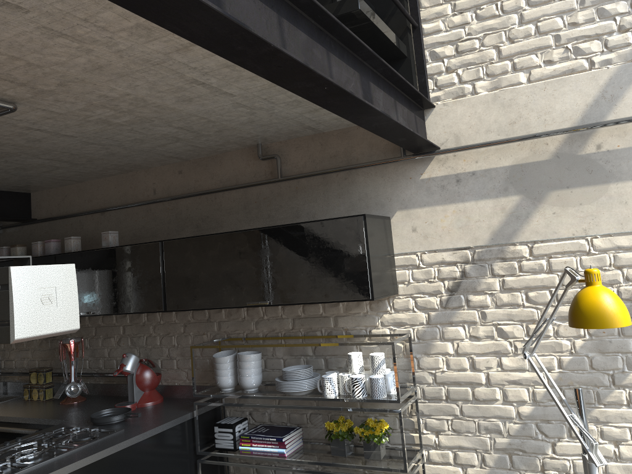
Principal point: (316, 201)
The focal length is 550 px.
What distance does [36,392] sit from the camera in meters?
3.88

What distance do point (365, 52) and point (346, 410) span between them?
1.74 metres

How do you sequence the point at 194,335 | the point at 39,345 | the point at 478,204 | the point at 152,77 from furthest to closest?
the point at 39,345
the point at 194,335
the point at 478,204
the point at 152,77

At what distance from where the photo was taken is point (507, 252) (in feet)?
8.94

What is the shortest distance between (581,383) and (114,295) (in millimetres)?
2627

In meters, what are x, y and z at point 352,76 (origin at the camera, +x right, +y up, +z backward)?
(0.14, 0.46, -2.04)

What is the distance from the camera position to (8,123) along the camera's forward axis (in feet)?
8.25

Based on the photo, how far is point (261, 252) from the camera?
2.92 meters

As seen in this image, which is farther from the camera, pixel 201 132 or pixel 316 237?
pixel 201 132

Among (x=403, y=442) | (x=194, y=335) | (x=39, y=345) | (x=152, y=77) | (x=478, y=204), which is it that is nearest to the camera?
(x=152, y=77)

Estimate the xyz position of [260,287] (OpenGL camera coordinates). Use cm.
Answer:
(-29, -46, -291)

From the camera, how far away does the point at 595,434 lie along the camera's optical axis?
2.50m

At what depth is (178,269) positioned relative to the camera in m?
3.16

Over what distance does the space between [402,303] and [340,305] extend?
14.5 inches

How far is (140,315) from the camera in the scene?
12.4 ft

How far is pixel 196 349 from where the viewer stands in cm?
354

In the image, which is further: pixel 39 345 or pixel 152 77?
pixel 39 345

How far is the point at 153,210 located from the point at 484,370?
2361 mm

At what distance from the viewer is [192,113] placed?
2628 mm

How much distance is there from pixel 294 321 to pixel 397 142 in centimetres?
126

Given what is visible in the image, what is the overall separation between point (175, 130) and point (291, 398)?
1.54 meters

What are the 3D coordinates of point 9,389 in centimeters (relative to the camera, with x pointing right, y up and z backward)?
(-241, -148, -430)

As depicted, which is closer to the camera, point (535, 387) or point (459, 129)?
point (535, 387)
